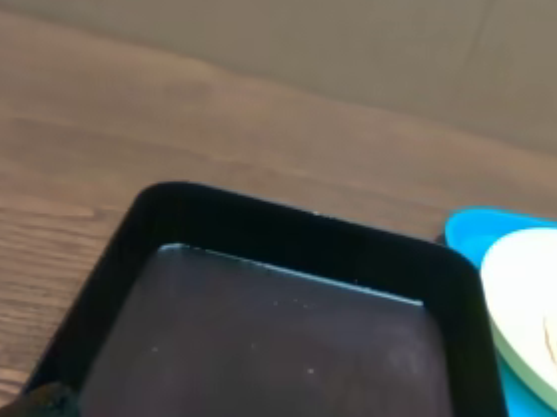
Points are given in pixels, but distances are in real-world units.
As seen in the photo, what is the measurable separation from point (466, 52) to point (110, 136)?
32.5 cm

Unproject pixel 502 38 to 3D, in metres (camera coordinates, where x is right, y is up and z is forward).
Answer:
(0.208, 0.159, 0.576)

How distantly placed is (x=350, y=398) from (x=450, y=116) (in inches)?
15.09

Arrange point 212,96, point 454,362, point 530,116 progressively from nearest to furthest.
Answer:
1. point 454,362
2. point 212,96
3. point 530,116

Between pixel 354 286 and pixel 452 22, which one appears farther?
pixel 452 22

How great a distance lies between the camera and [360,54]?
0.598m

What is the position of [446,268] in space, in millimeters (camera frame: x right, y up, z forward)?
(95, -34, 358)

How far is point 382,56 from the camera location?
597 millimetres

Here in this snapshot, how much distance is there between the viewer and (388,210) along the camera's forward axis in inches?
18.31

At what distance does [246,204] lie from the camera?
0.360 m

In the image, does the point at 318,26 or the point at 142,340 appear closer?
the point at 142,340

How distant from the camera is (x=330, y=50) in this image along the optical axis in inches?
23.55

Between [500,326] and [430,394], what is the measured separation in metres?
0.064

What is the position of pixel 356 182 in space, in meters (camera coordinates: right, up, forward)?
(0.060, 0.020, 0.488)

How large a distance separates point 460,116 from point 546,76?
91mm

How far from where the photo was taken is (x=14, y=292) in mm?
334

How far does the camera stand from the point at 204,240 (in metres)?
0.371

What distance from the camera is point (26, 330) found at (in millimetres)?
316

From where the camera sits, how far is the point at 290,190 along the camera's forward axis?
460 mm

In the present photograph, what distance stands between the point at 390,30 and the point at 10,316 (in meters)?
0.402

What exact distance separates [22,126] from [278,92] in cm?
21.9

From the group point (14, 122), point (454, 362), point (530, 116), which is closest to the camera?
point (454, 362)

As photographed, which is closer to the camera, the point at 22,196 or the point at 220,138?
the point at 22,196
